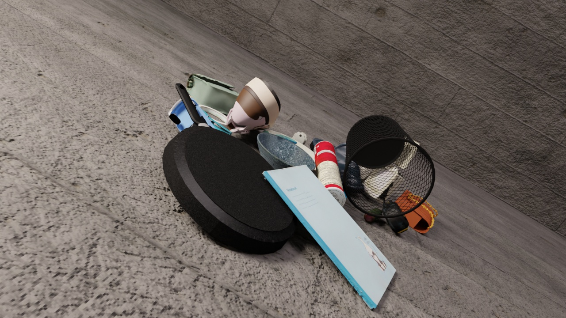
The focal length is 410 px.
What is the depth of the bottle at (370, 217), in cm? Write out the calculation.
Edge pixels: (365, 213), (381, 213)
Real span parallel to the image plane ≈ 3.6 cm
Span in pixels = 381 - 365 = 16 px
Distance from the camera = focal length * real span / span in pixels = 410 * 3.6 / 16 = 92.2 cm
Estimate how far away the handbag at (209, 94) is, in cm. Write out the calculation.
Edge pixels: (186, 83), (234, 102)
Real span parallel to the image plane ≈ 13.7 cm
Span in pixels = sqrt((234 - 186)^2 + (102 - 83)^2) = 52 px
Distance from the camera = focal length * real span / span in pixels = 410 * 13.7 / 52 = 108.0 cm
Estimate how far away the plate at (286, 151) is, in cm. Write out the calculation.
Edge pixels: (258, 149), (313, 152)
Real span parallel to the image plane ≈ 13.3 cm
Span in pixels = sqrt((313 - 258)^2 + (152 - 149)^2) = 55 px
Distance from the camera = focal length * real span / span in pixels = 410 * 13.3 / 55 = 99.1 cm
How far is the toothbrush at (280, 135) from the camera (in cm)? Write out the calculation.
Edge pixels: (263, 130), (297, 141)
Real span parallel to the image plane ≈ 8.4 cm
Span in pixels = sqrt((297 - 263)^2 + (141 - 130)^2) = 36 px
Distance from the camera = focal length * real span / span in pixels = 410 * 8.4 / 36 = 95.7 cm
